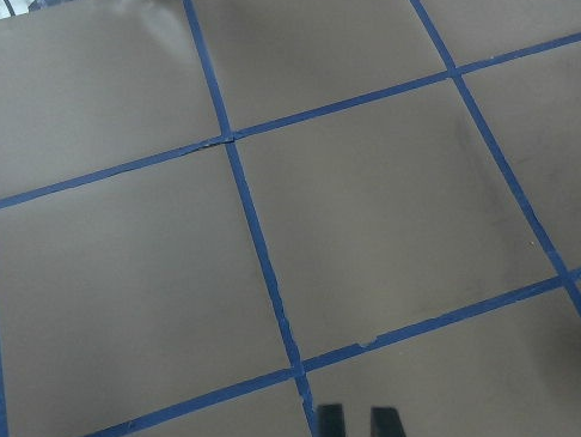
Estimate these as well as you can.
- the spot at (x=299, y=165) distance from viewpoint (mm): 539
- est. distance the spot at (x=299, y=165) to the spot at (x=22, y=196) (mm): 269
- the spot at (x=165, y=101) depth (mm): 585
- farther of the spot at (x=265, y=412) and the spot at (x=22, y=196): spot at (x=22, y=196)
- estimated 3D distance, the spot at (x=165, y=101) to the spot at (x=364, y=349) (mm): 325
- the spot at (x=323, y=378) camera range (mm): 450
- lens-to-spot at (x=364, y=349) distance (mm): 458
